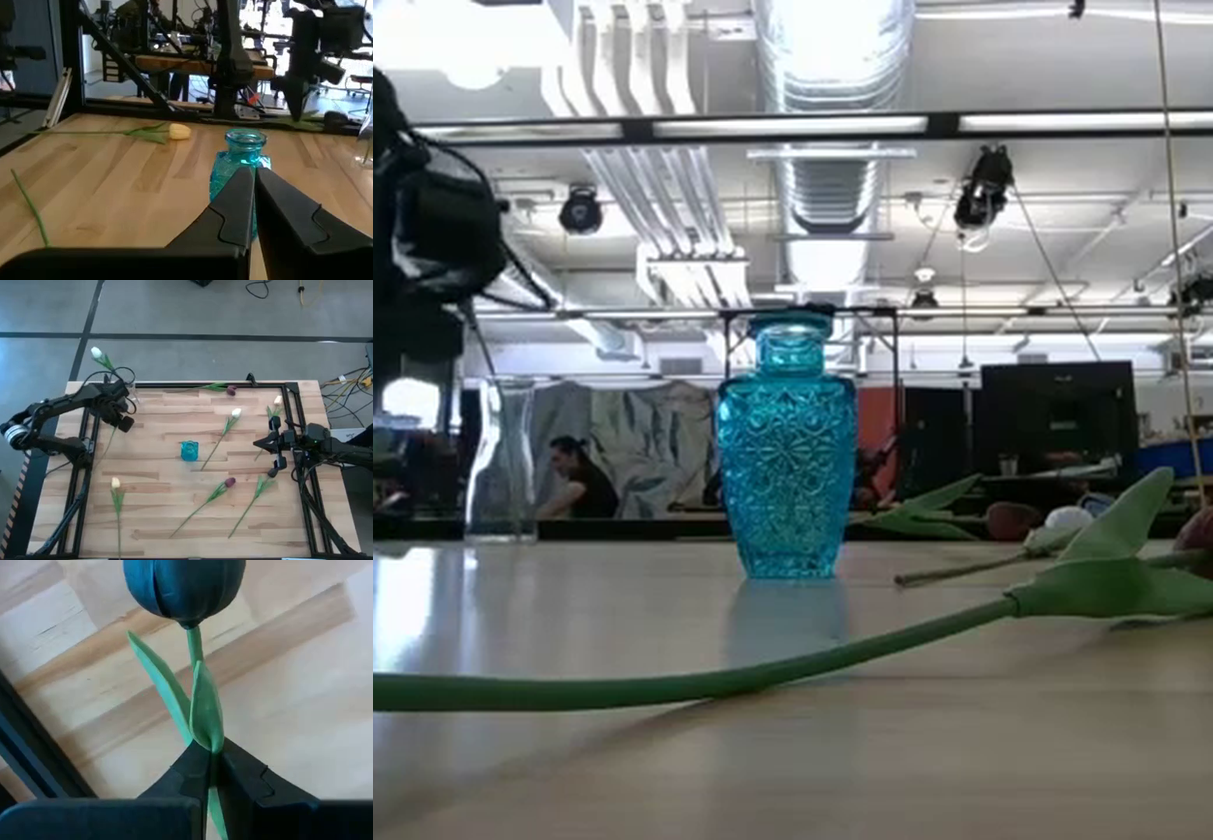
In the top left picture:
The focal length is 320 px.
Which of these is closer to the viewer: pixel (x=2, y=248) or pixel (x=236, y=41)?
pixel (x=2, y=248)
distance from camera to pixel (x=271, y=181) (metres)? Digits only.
0.090
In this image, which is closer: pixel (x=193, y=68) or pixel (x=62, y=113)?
pixel (x=62, y=113)
